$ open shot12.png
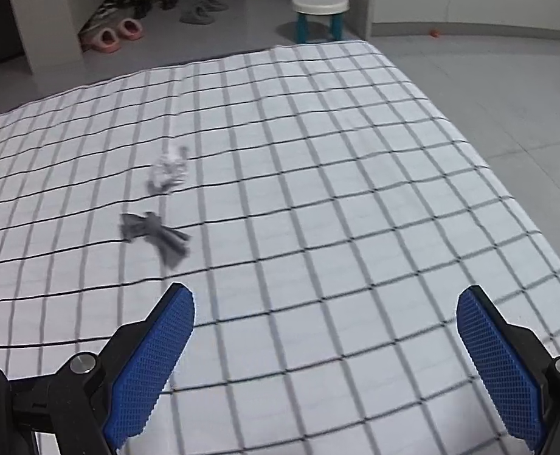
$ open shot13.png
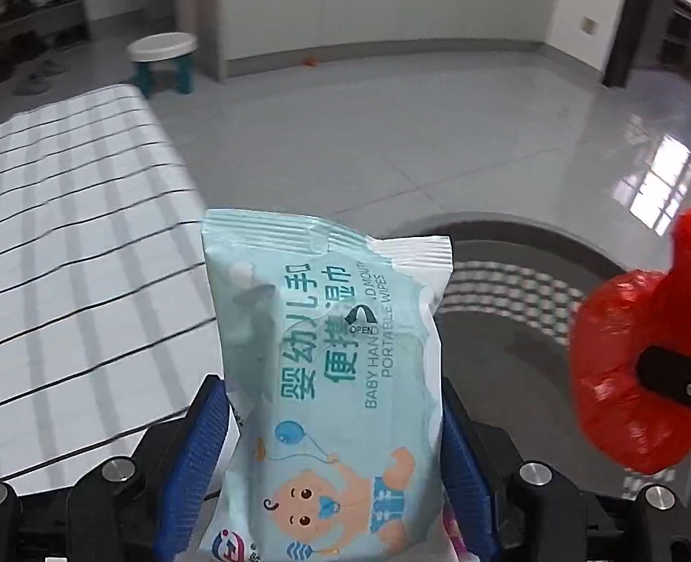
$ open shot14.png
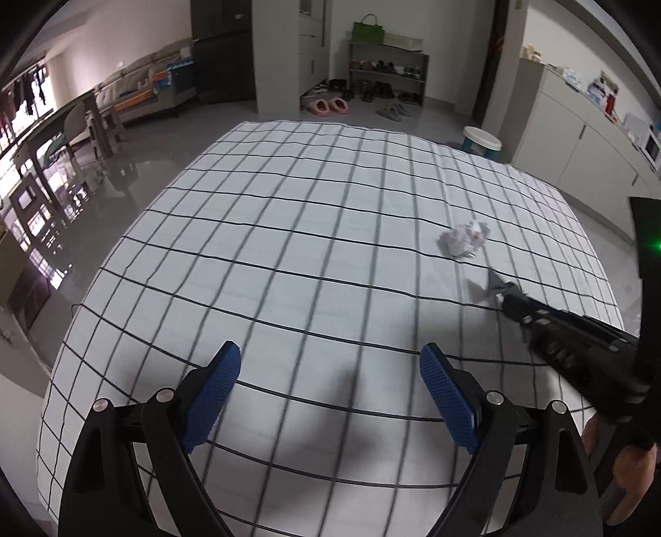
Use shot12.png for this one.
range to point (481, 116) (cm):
114.3
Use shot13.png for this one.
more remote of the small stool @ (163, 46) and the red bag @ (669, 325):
small stool
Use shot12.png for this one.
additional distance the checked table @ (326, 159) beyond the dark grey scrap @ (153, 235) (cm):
6.2
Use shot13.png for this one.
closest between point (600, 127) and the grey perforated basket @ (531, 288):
grey perforated basket @ (531, 288)
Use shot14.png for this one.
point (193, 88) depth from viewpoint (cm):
183.3
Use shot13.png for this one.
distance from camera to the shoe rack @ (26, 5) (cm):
171.1
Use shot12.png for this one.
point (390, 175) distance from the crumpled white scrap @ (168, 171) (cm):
21.0
